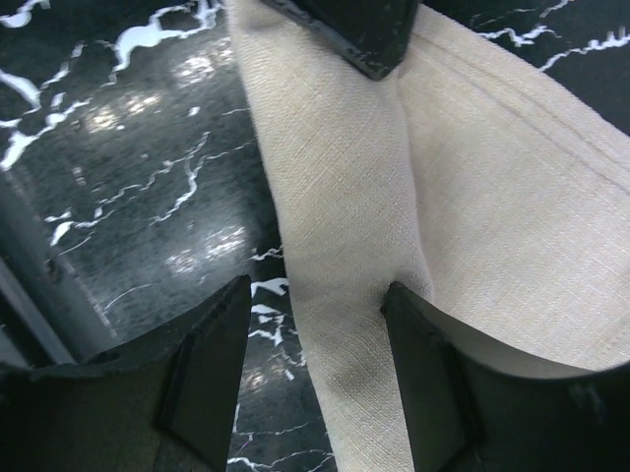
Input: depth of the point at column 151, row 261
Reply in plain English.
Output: The z-distance from the camera to the point at column 151, row 261 is 6.4 in.
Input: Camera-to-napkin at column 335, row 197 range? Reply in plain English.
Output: Seen from the camera, the napkin at column 335, row 197 lies at a depth of 5.4 in.
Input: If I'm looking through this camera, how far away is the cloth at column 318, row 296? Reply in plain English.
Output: The cloth at column 318, row 296 sits 5.8 in from the camera.
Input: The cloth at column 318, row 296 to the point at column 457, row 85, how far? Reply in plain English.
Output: As the crow flies, the cloth at column 318, row 296 to the point at column 457, row 85 is 3.7 in.
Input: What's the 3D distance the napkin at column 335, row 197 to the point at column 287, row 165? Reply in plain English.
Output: The real-world distance between the napkin at column 335, row 197 and the point at column 287, row 165 is approximately 0.8 in.
